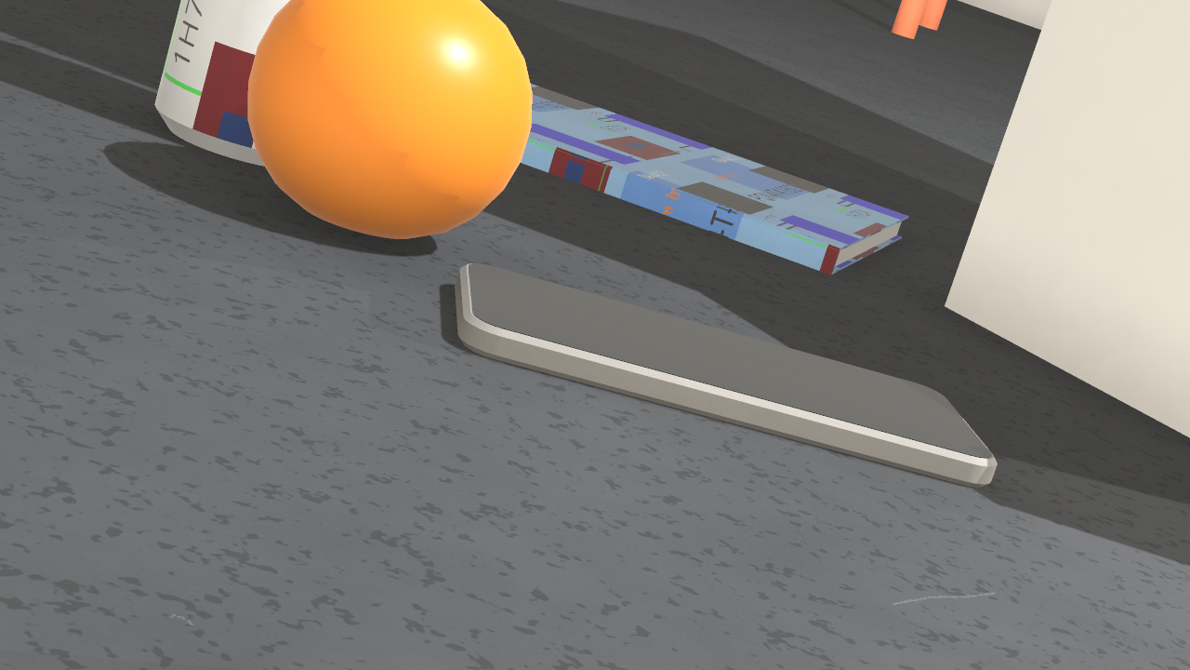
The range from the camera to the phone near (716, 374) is 54.2 cm.
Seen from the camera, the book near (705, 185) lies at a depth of 82.8 cm.
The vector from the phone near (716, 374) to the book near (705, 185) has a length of 29.4 cm.
